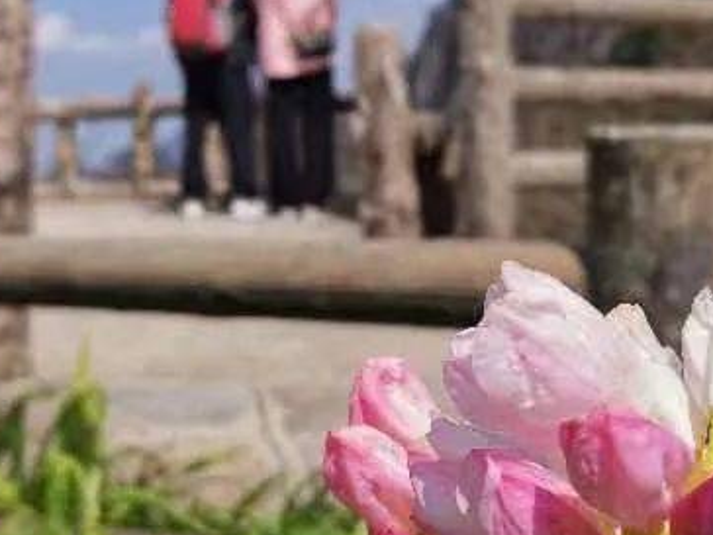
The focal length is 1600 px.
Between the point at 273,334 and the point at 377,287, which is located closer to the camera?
the point at 377,287

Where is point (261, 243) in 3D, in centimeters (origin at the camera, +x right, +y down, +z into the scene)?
(-13, -3, 225)

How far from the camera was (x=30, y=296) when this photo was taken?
98.8 inches

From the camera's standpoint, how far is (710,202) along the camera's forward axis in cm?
181

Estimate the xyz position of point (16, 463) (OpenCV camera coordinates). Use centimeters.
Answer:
(-50, 29, 237)

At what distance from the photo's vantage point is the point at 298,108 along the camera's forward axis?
8.86m

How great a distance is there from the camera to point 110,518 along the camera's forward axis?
88.9 inches

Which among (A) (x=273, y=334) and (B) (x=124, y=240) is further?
(A) (x=273, y=334)

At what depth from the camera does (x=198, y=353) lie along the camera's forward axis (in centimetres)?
489

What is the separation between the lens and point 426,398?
0.52 metres

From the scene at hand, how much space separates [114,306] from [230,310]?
269mm

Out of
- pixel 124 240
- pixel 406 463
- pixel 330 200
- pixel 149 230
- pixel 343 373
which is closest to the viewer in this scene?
pixel 406 463

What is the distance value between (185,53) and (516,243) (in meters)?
7.01

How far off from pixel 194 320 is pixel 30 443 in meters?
2.85

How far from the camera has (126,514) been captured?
2.28m

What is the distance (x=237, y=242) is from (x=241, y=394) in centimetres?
129

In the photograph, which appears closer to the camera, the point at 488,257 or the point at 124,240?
the point at 488,257

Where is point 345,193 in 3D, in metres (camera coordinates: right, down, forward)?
(-0.08, -0.52, 11.17)

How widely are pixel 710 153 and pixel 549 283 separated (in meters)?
1.45

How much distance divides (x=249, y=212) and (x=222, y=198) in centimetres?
156

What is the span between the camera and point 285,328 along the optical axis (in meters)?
5.49

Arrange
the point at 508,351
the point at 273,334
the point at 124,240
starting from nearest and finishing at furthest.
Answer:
the point at 508,351
the point at 124,240
the point at 273,334

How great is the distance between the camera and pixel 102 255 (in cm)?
239
